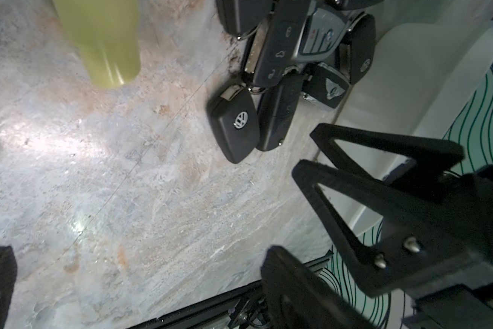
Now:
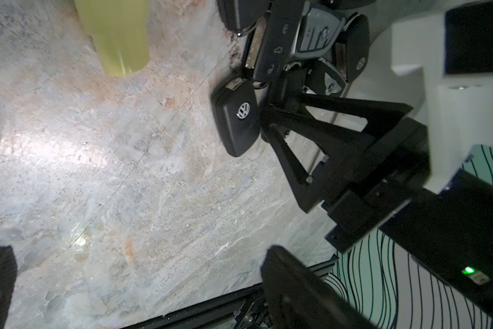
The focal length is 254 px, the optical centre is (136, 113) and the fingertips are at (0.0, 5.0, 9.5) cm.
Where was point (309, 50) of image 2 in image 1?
[312, 52]
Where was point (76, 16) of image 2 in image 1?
[58, 23]
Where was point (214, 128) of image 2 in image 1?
[211, 134]
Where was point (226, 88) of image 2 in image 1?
[222, 98]
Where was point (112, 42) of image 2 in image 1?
[98, 53]
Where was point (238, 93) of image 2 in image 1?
[235, 103]
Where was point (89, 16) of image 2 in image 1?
[73, 26]
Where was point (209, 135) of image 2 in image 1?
[205, 141]
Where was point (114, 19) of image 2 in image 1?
[99, 29]
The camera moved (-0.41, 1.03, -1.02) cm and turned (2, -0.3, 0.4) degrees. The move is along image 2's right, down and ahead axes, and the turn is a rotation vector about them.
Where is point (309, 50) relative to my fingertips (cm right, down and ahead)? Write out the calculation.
In image 1: (312, 52)
Lens distortion: small
With the camera's turn undone = (312, 52) rotated by (-2, 0.3, -0.4) degrees = (312, 60)
Parallax in y = 60 - 50 = 10 px
Pixels from centre = 60 - 113 = -53 px
Depth = (focal length * move down - pixels from centre * move ahead) / parallax = (254 * 1.03 - (-53) * (-1.02)) / 10 = (261.62 - 54.06) / 10 = 207.56 / 10 = 20.8 cm
Right of the camera ≈ 14.2 cm
Down from the camera ≈ -4.9 cm
From the fingertips = (right, down, depth) - fingertips = (14.2, -4.9, 20.8) - (0.0, 5.0, 9.5) = (14.2, -9.9, 11.3) cm
Would closing now pinch that exact spot? no
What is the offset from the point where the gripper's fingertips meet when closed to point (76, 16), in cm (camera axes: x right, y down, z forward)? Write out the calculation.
In image 1: (58, 23)
Lens distortion: small, but non-square pixels can throw off triangulation
Depth by eye ≈ 12.1 cm
Right of the camera ≈ -2.9 cm
Down from the camera ≈ -4.3 cm
From the fingertips = (right, down, depth) - fingertips = (-2.9, -4.3, 12.1) - (0.0, 5.0, 9.5) = (-2.9, -9.3, 2.6) cm
Would closing now pinch that exact spot? no
